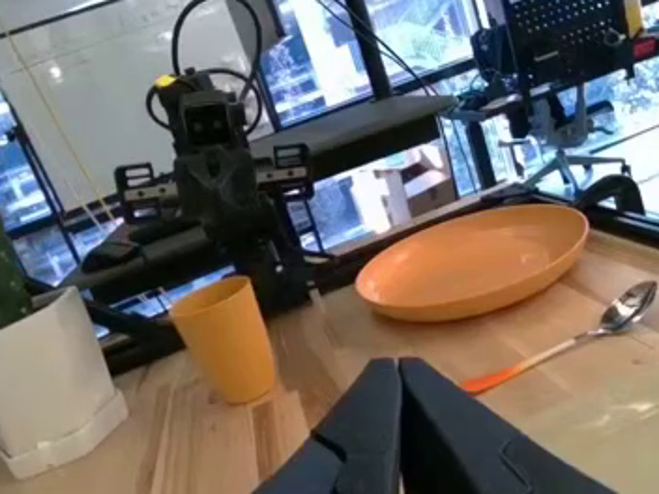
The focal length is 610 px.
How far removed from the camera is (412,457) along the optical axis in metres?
0.09

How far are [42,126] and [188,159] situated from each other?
2.96 meters

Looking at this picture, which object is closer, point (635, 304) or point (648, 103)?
point (635, 304)

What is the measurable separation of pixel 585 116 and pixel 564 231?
121.63 inches

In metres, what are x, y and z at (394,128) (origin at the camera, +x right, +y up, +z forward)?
(0.114, 0.207, 1.070)

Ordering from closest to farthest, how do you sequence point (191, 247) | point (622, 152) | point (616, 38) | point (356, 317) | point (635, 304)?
1. point (635, 304)
2. point (356, 317)
3. point (191, 247)
4. point (616, 38)
5. point (622, 152)

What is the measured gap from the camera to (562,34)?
2300 mm

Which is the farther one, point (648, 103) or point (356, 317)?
point (648, 103)

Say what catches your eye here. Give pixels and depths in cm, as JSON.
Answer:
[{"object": "plate", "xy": [474, 259], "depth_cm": 69.6}]

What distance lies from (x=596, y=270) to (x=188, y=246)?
2.310ft

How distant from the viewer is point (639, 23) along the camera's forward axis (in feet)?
7.69

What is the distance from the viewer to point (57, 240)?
11.704ft

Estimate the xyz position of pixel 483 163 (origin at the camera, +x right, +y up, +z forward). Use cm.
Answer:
(67.1, 35.8, 262.3)

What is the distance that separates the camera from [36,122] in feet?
10.35

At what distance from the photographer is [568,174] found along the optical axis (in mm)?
3449

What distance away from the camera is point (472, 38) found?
339.9cm

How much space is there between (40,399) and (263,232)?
1.042 feet

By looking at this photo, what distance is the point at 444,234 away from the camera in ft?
2.44
